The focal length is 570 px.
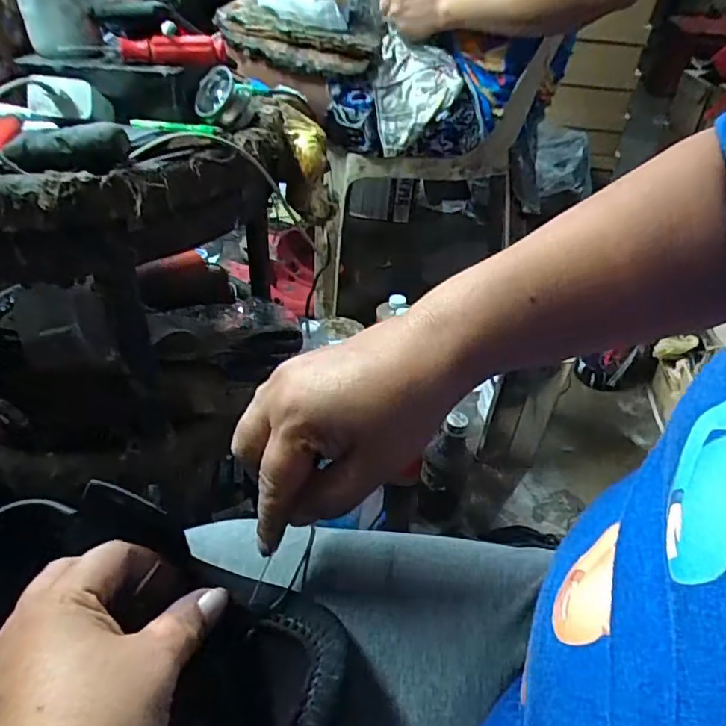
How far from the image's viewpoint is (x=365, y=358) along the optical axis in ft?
0.872

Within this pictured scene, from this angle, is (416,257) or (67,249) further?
(416,257)

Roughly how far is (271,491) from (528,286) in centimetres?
15.4

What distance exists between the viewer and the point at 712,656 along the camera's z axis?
0.133m

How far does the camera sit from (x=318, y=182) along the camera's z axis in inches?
23.16

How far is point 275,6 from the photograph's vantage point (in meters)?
0.848

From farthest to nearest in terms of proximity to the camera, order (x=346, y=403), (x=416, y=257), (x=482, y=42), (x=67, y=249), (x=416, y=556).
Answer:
1. (x=416, y=257)
2. (x=482, y=42)
3. (x=67, y=249)
4. (x=416, y=556)
5. (x=346, y=403)

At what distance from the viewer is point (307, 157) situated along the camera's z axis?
546mm

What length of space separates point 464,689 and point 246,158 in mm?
411

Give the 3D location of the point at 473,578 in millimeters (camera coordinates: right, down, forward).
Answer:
(59, 116, 307)

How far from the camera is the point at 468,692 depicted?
0.270 m

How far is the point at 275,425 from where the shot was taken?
263 millimetres

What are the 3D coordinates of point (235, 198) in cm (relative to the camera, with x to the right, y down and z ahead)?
(-10.7, -13.9, 48.3)

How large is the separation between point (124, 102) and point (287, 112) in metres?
0.148

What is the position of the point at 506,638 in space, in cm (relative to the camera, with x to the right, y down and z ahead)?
(7.1, 13.5, 28.0)

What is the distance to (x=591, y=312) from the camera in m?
0.274

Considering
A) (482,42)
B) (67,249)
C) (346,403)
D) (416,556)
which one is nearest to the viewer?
(346,403)

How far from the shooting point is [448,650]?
280 millimetres

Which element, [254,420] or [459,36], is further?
[459,36]

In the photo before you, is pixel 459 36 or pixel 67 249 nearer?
pixel 67 249

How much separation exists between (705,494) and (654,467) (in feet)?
0.162

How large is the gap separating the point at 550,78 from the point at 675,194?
0.743 m

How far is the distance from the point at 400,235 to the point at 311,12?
77.0cm
